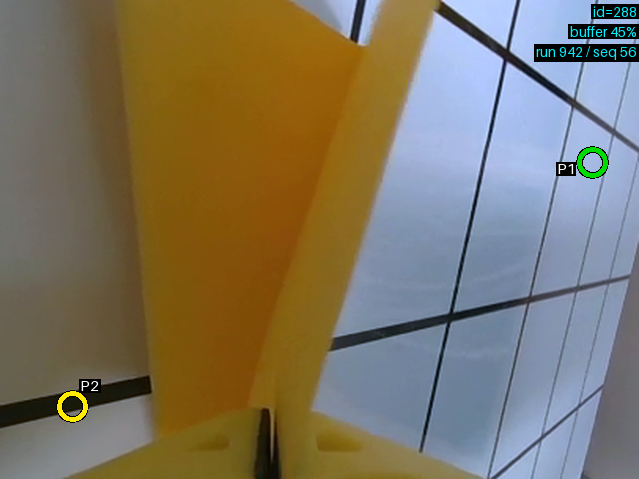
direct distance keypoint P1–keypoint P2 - 34cm.
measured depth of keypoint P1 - 37cm.
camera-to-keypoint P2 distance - 11cm.
